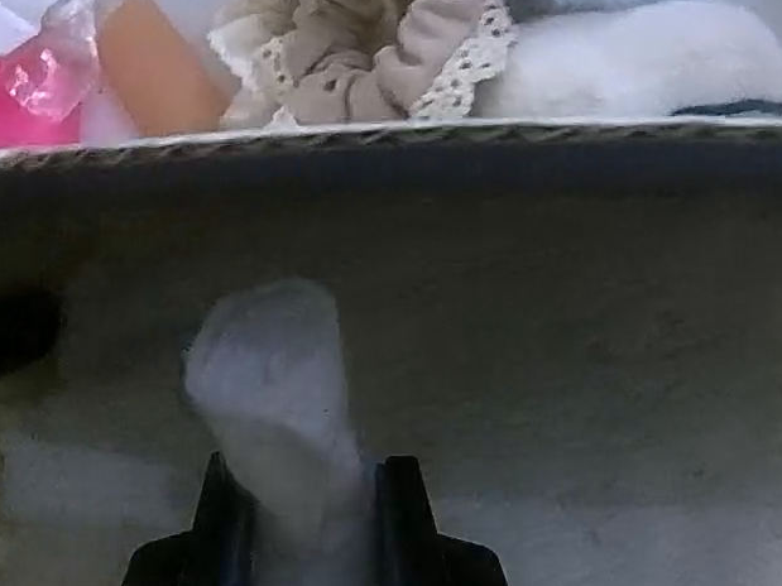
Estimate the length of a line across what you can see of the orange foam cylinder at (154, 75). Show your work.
Physical size ≈ 2.3 cm
Endpoints: (118, 104), (191, 47)
Size in the image = √((191 - 118)² + (104 - 47)²) = 93 px
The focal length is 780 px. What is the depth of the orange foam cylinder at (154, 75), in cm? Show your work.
Distance from the camera = focal length × physical size / size in the image = 780 × 2.3 / 93 = 19.3 cm
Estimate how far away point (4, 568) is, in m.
0.178
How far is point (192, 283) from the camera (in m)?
0.178
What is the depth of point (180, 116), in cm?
18.1
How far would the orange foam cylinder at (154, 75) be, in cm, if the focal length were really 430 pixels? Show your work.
Distance from the camera = focal length × physical size / size in the image = 430 × 2.3 / 93 = 10.6 cm
